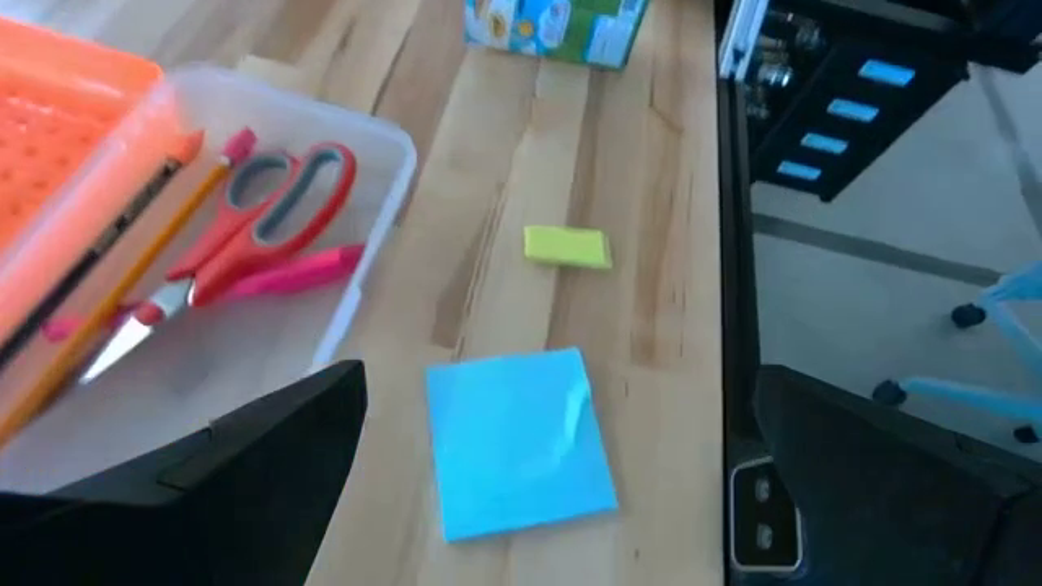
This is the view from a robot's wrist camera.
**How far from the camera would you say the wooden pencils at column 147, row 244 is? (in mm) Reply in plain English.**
From the viewpoint of this photo, the wooden pencils at column 147, row 244 is 252 millimeters away.

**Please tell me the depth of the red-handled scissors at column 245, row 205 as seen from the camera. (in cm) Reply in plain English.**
The red-handled scissors at column 245, row 205 appears at a camera distance of 26.6 centimeters.

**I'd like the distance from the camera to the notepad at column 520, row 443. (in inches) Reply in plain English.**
Along the camera's viewing axis, the notepad at column 520, row 443 is 9.4 inches out.

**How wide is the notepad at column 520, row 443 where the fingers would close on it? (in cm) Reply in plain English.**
The physical width of the notepad at column 520, row 443 comes out to 7.6 centimeters.

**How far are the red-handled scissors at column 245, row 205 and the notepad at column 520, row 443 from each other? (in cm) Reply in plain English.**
The notepad at column 520, row 443 lies at a distance from the red-handled scissors at column 245, row 205 of about 18.2 centimeters.

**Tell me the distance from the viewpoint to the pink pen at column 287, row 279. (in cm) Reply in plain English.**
The pink pen at column 287, row 279 has a depth from the camera of 24.8 centimeters.

